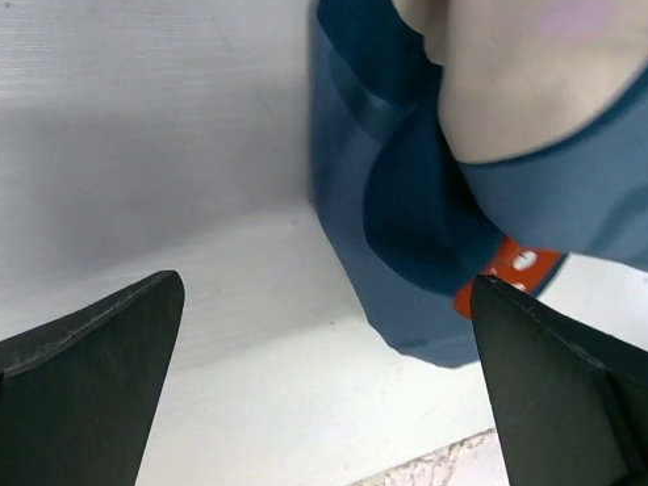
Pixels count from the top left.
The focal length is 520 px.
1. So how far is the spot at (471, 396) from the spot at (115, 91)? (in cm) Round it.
The direct distance between the spot at (471, 396) and the spot at (115, 91) works out to 25 centimetres.
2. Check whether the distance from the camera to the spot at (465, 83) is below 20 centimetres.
Yes.
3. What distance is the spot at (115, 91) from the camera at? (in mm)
The camera is separated from the spot at (115, 91) by 132 millimetres.
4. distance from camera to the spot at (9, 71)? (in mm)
From where the picture was taken, the spot at (9, 71) is about 121 millimetres away.
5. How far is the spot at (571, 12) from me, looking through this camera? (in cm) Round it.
The spot at (571, 12) sits 11 centimetres from the camera.
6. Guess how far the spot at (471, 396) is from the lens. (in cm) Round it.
Seen from the camera, the spot at (471, 396) lies at a depth of 29 centimetres.
